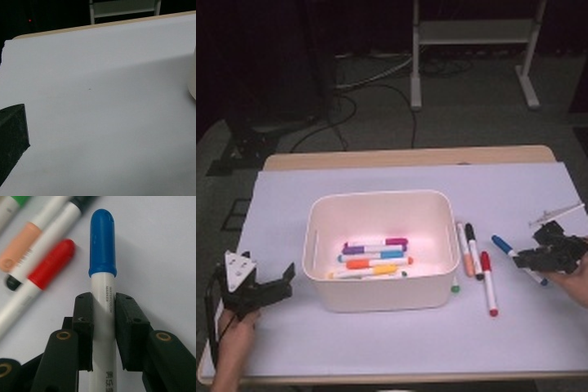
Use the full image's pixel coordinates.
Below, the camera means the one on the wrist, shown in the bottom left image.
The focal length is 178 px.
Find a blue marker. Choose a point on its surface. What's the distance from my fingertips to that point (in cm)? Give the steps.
Where the fingertips would meet: pixel (99, 304), depth ≈ 11.2 cm
Blue marker: pixel (102, 278), depth ≈ 9.7 cm
Forward = object depth - fingertip depth = 9.7 - 11.2 = -1.5 cm
Right of the fingertips ≈ 0.0 cm
Down from the fingertips ≈ -1.5 cm
Straight-line distance = √(forward² + right² + down²) = √((-1.5)² + 0.0² + (-1.5)²) = 2.1 cm
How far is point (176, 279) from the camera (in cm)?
14.3
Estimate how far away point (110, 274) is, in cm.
10.0
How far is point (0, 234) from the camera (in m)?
0.170
